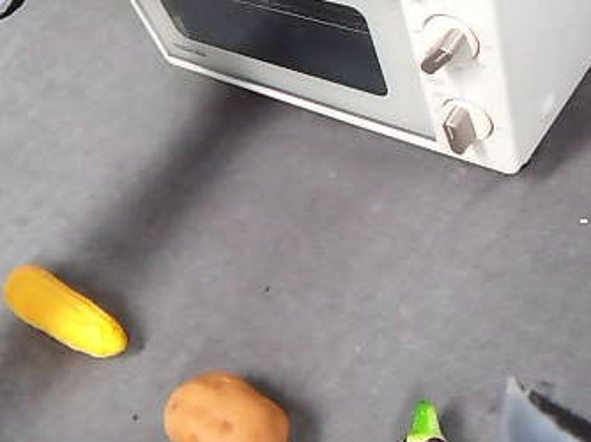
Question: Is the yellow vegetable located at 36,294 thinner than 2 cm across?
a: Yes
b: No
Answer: b

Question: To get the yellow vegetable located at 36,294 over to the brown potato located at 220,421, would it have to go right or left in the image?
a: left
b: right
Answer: b

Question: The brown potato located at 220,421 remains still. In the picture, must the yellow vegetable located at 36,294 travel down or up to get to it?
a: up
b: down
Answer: b

